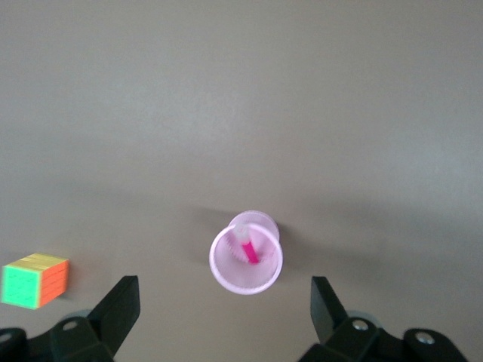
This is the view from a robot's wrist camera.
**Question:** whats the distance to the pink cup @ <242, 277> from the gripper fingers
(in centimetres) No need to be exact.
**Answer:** 24 cm.

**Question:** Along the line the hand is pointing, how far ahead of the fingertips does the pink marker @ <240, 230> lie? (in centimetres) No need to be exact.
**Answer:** About 18 cm, forward only.

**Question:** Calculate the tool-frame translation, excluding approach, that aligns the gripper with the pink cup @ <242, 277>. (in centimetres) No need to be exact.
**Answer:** Move 1 cm right and 8 cm down.

